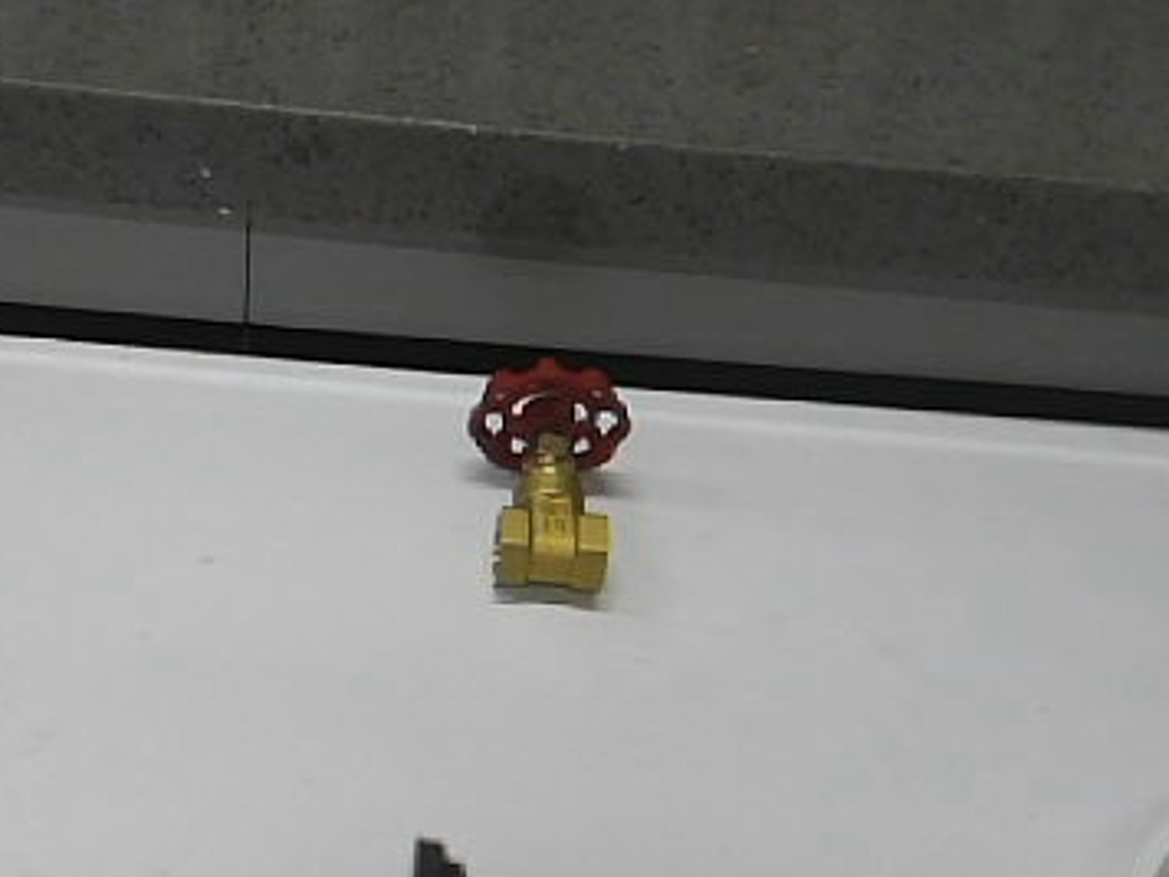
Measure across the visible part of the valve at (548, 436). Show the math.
True span: about 7.4 cm
Edge pixels: (542, 581), (552, 358)
Span in pixels = sqrt((552 - 542)^2 + (581 - 358)^2) = 223 px
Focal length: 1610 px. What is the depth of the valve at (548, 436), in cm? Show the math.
Distance from the camera = focal length * true span / span in pixels = 1610 * 7.4 / 223 = 53.4 cm
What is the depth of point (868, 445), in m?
0.579
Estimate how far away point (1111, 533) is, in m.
0.550
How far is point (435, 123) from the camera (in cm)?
52.8
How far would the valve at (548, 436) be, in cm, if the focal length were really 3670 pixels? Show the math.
Distance from the camera = focal length * true span / span in pixels = 3670 * 7.4 / 223 = 121.8 cm
